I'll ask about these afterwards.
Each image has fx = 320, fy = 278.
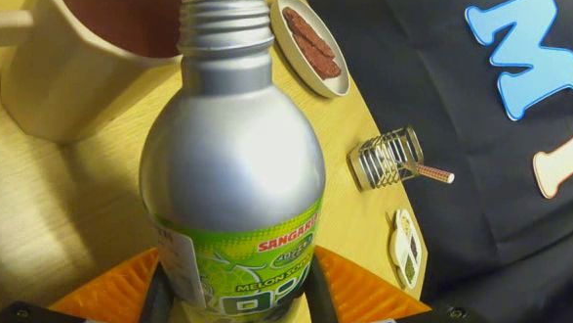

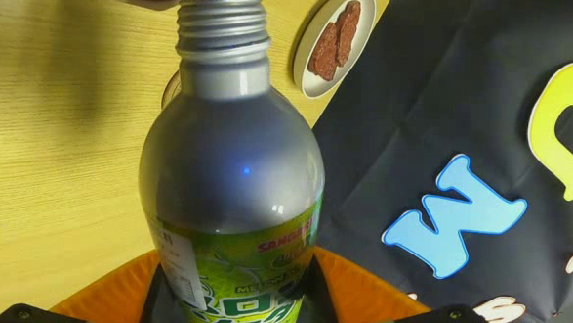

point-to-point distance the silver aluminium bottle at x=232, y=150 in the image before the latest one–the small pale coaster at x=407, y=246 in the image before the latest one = 56 cm
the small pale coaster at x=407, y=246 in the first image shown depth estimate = 55 cm
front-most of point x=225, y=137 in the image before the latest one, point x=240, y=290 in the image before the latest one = Point x=225, y=137 in the image before the latest one
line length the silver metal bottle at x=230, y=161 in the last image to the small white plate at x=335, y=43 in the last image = 45 cm
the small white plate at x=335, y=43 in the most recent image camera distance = 47 cm
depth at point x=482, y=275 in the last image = 72 cm
